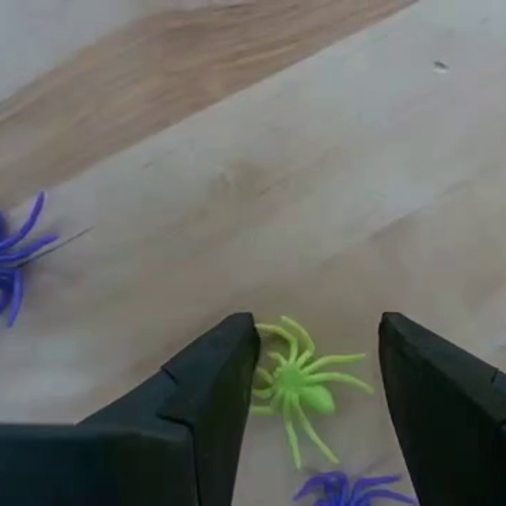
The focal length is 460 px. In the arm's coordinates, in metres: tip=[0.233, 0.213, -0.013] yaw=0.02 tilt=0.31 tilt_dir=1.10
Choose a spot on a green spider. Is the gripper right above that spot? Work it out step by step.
Green spider: at (295, 388)
Going straight down, the gripper lands at: (320, 336)
Offset right in the picture ≈ -0.006 m
Offset up in the picture ≈ -0.012 m
Picture right, in the arm's axes = (cos(yaw), sin(yaw)) = (cos(0.02), sin(0.02)) = (1.000, 0.020)
Picture up, in the arm's axes = (-sin(yaw), cos(yaw)) = (-0.020, 1.000)
Move = offset right * picture right + offset up * picture up = -0.006 * (1.000, 0.020) + (-0.012) * (-0.020, 1.000) = (-0.006, -0.012) m
Goal = tip + move = (0.233, 0.213) + (-0.006, -0.012) = (0.227, 0.201) m
Distance to move = sqrt((-0.006)^2 + (-0.012)^2) = 0.013 m
Lined up (within 0.02 m)? 0.013 < 0.02, so yes
